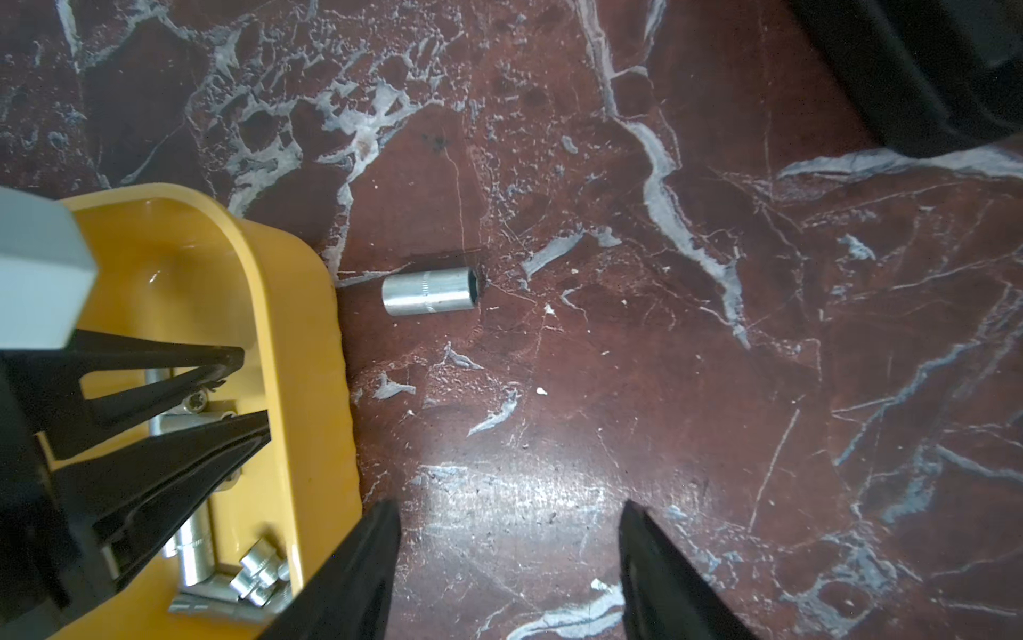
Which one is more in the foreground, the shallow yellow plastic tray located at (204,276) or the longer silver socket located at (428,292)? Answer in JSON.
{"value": "longer silver socket"}
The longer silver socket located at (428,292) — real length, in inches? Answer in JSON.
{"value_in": 1.9}
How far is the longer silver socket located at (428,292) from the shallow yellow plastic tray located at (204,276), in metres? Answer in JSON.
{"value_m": 0.153}
